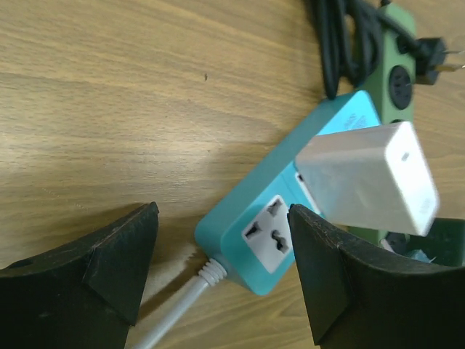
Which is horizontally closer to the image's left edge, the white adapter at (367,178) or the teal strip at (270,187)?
the teal strip

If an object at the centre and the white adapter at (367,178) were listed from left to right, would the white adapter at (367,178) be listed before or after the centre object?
after

